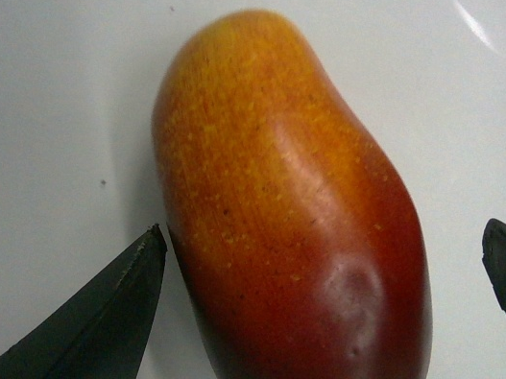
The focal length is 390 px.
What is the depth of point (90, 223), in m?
0.12
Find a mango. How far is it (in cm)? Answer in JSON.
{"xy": [294, 227], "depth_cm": 7.5}
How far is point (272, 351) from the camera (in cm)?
7.3
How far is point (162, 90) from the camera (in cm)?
9.6
